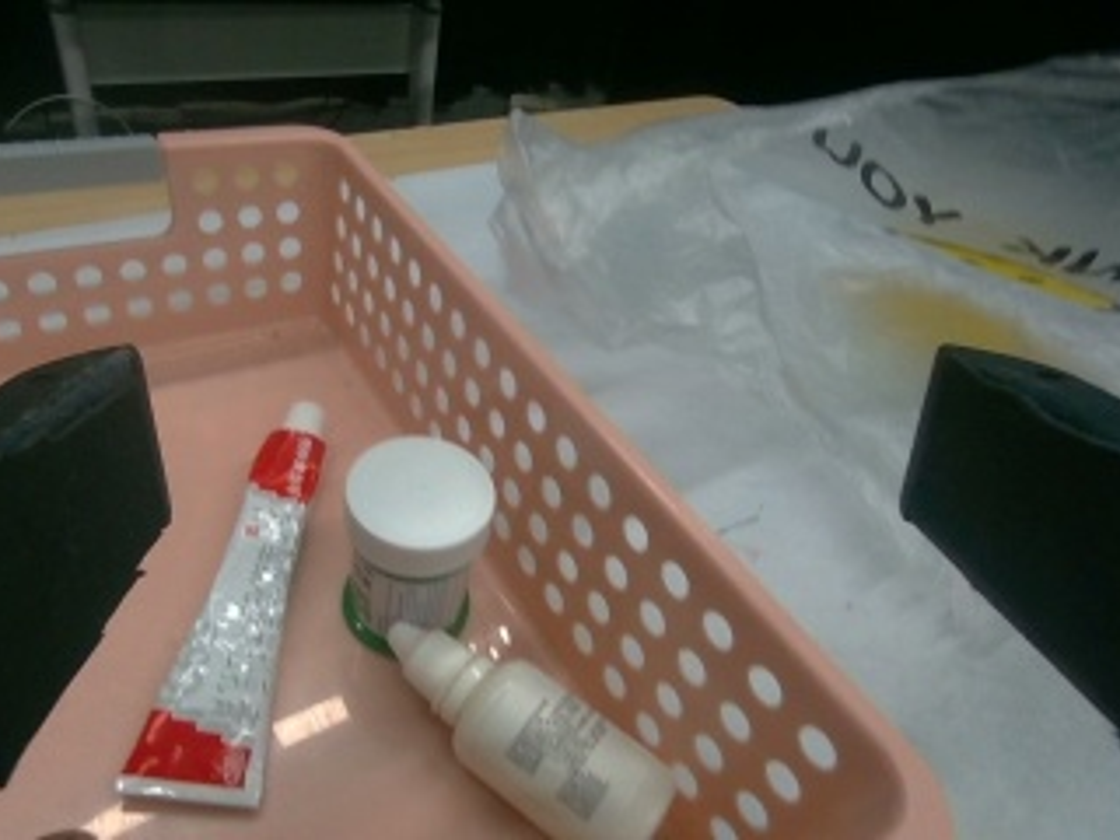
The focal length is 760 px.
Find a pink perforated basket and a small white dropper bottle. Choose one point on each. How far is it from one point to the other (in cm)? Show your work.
Pink perforated basket: pixel (631, 579), depth ≈ 19.1 cm
Small white dropper bottle: pixel (537, 736), depth ≈ 18.3 cm
Difference in the image plane ≈ 4.4 cm
Depth difference = 19.1 - 18.3 = 0.8 cm
Total distance = √(difference in the image plane² + depth difference²) = √(4.4² + 0.8²) = 4.5 cm
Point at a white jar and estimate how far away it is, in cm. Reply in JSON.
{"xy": [414, 516], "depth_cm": 19.6}
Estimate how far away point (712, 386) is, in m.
0.34
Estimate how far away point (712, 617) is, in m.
0.17
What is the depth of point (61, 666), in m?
0.07
